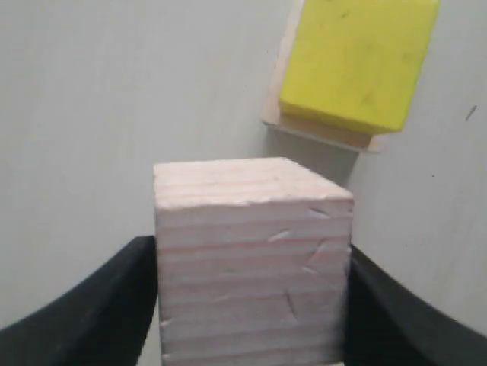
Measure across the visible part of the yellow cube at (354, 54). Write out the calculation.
True size ≈ 5.8 cm
Endpoints: (295, 39), (419, 72)
Size in pixels = √((419 − 295)² + (72 − 39)²) = 128 px
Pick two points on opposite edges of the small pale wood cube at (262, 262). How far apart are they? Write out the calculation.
True size ≈ 4.8 cm
Endpoints: (158, 262), (347, 262)
Size in pixels = 347 − 158 = 189 px
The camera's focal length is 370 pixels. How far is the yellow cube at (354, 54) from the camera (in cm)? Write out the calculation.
Depth = focal length × true size / size in pixels = 370 × 5.8 / 128 = 16.8 cm
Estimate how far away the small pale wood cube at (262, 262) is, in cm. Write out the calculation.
Depth = focal length × true size / size in pixels = 370 × 4.8 / 189 = 9.4 cm
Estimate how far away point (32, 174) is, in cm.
35.1
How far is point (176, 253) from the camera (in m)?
0.086
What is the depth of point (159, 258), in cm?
8.6
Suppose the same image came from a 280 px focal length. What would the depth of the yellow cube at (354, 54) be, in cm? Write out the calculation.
Depth = focal length × true size / size in pixels = 280 × 5.8 / 128 = 12.7 cm
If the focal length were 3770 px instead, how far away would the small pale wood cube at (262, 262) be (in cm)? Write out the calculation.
Depth = focal length × true size / size in pixels = 3770 × 4.8 / 189 = 95.7 cm
